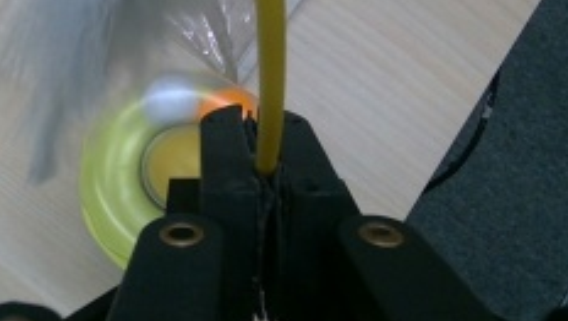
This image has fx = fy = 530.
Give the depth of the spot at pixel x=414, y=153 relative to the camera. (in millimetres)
330
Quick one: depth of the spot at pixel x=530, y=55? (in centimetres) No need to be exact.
113
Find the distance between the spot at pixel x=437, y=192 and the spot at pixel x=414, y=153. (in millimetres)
746
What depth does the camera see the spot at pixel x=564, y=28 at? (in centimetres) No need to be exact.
115
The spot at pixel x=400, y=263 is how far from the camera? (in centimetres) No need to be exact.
7
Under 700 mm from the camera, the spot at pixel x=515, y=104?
No.
